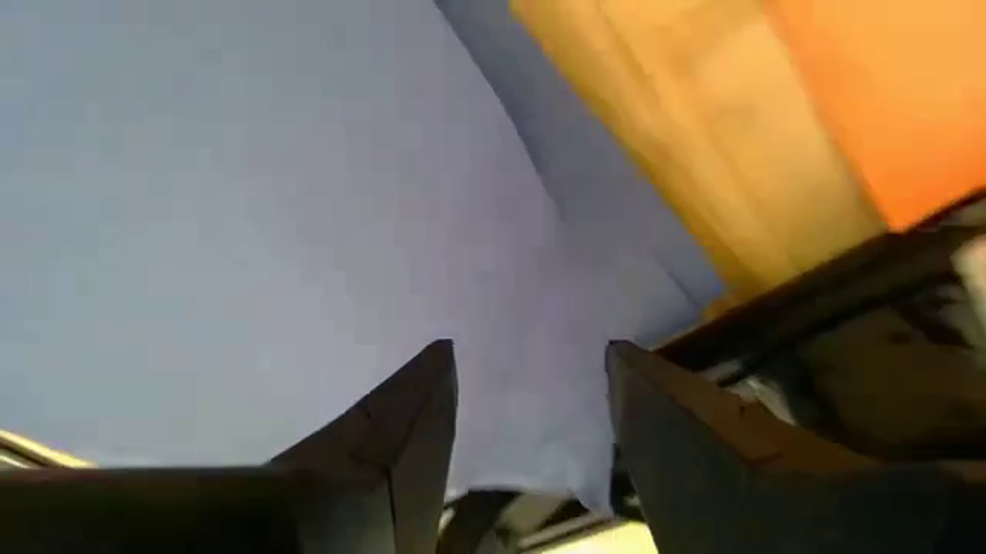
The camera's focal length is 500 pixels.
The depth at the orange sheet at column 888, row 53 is fifteen centimetres.
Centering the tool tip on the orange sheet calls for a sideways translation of eleven centimetres right.
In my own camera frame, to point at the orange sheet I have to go up.
